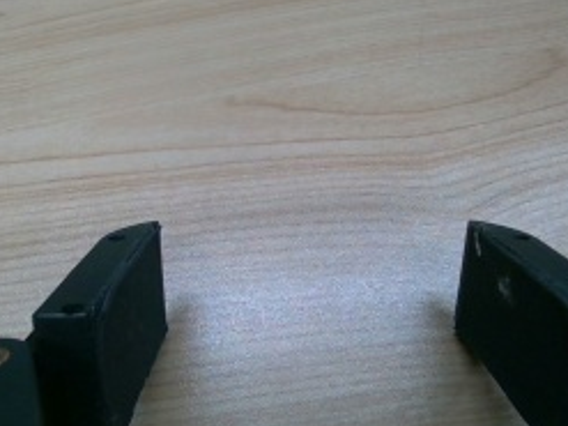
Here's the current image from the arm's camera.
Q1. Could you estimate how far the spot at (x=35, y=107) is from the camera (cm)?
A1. That's 13.9 cm.

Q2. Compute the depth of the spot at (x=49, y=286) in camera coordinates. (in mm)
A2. Roughly 111 mm from the viewpoint.

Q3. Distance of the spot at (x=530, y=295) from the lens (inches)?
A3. The camera is 2.9 in from the spot at (x=530, y=295).

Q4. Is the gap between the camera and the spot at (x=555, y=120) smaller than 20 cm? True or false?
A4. true

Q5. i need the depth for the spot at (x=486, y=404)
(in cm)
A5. Depth: 9.9 cm.

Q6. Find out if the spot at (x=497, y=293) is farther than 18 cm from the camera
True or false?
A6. false

